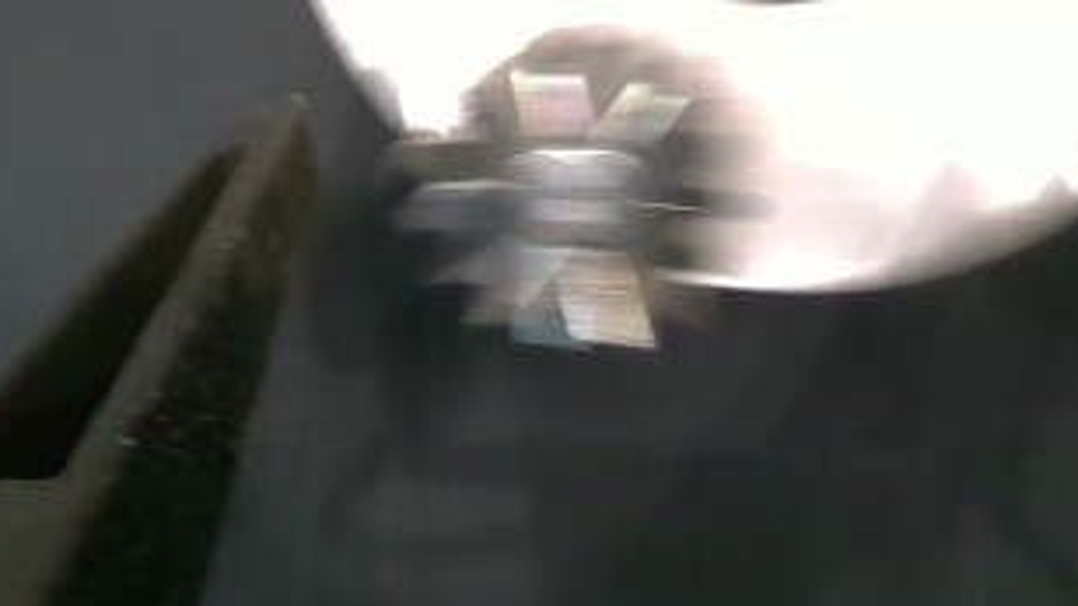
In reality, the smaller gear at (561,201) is 42 mm wide.
